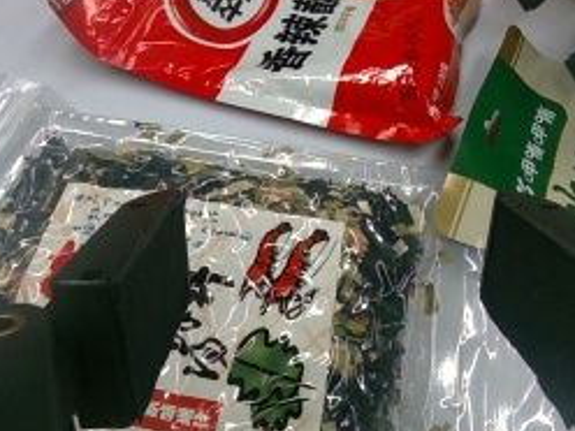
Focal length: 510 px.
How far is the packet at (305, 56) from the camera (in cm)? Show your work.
Physical span ≈ 18.4 cm
Edges: (96, 56), (457, 56)
Span in pixels = 457 - 96 = 361 px
Distance from the camera = focal length * physical span / span in pixels = 510 * 18.4 / 361 = 26.0 cm
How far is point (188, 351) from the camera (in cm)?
18.0
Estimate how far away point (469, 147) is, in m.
0.222
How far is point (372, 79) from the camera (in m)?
0.245
